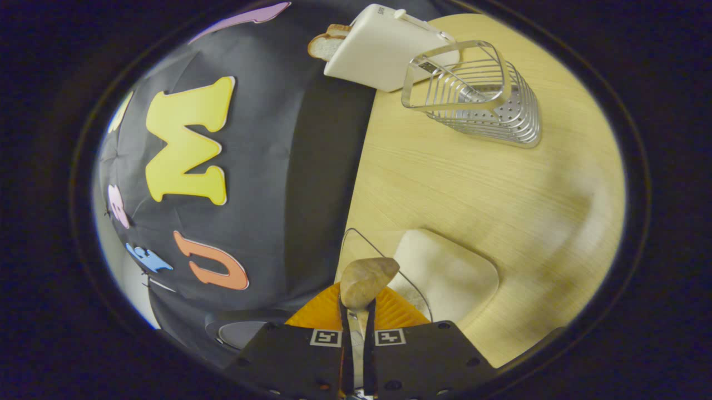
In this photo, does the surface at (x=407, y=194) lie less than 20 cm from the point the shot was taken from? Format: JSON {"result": false}
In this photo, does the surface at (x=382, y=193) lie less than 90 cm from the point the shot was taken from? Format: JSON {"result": true}
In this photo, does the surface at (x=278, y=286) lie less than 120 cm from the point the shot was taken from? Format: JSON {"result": true}
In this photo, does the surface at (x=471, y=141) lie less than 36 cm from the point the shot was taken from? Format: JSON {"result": true}
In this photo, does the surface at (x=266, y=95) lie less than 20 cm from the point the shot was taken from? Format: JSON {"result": false}
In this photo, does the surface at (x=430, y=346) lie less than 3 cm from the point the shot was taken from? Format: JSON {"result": false}
